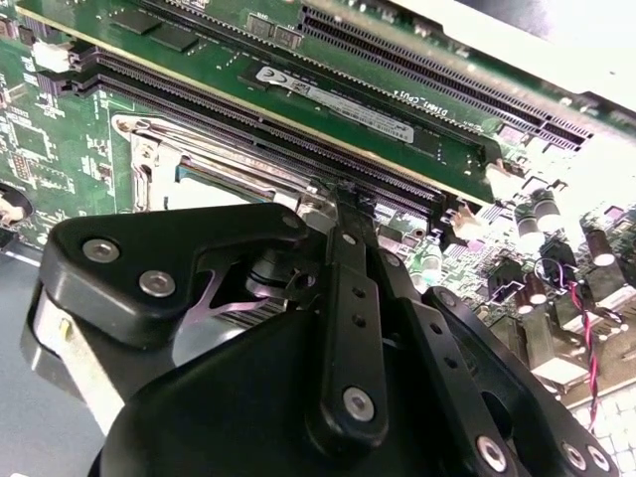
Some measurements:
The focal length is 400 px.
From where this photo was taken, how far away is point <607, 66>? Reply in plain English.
Estimated at 1.8 inches.

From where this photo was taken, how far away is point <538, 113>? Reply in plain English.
Estimated at 4.3 inches.

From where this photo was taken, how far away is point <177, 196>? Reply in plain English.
Estimated at 6.6 inches.

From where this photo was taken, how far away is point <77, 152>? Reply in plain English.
Estimated at 6.8 inches.

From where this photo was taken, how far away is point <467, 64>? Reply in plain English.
Estimated at 1.9 inches.

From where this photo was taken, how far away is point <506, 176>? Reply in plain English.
Estimated at 4.4 inches.

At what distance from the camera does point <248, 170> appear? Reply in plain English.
6.1 inches.

